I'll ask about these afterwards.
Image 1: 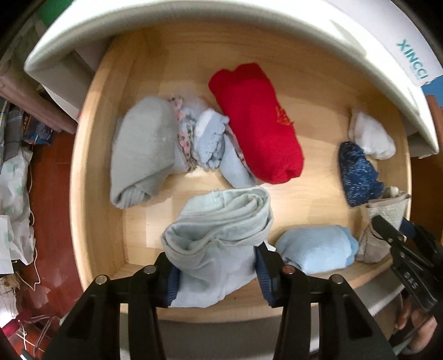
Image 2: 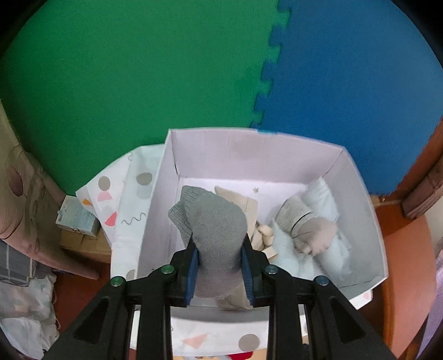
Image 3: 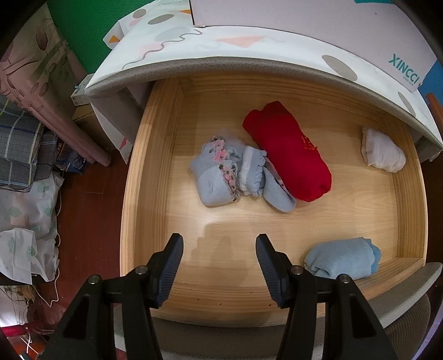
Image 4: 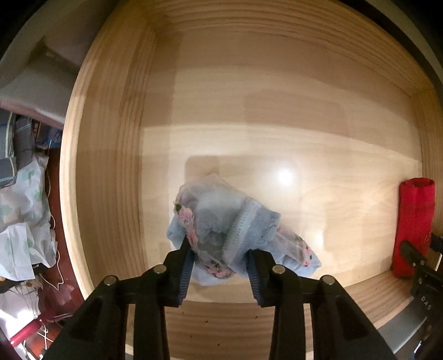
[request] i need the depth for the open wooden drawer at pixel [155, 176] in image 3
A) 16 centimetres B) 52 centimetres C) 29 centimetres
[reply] A
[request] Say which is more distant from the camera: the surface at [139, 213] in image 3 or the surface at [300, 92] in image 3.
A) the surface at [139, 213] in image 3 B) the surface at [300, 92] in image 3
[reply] B
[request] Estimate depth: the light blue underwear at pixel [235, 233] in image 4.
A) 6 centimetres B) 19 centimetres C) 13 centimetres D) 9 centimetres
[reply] D
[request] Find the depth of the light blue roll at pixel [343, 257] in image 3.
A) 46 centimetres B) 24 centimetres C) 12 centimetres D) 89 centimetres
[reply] C
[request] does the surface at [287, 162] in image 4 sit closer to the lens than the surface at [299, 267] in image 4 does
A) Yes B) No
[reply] B
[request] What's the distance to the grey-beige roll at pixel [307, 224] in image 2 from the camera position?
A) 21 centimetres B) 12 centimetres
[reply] A
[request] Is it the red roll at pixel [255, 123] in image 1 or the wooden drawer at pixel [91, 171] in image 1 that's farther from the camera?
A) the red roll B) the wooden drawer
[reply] A
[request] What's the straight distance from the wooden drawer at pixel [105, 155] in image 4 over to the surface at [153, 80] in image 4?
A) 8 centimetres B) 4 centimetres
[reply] A
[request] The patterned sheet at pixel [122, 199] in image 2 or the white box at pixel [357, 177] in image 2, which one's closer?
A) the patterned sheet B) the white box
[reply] B
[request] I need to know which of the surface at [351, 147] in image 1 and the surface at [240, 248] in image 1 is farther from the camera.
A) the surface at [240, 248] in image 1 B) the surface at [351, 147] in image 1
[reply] B
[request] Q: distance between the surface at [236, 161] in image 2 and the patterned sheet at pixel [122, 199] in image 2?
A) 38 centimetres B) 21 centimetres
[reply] B
